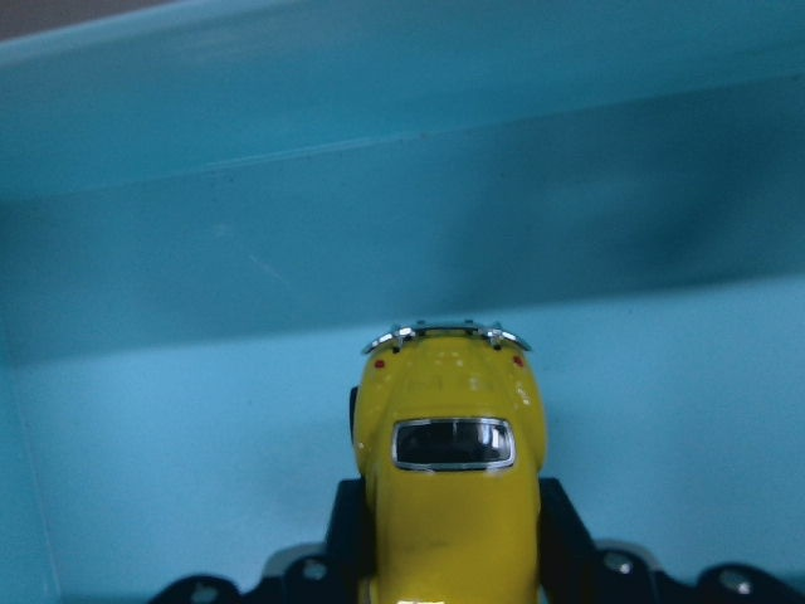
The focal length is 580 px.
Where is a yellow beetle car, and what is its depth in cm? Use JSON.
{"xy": [445, 409], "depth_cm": 13.4}
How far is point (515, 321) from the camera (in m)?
0.19
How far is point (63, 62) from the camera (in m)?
0.11
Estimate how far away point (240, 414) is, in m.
0.21
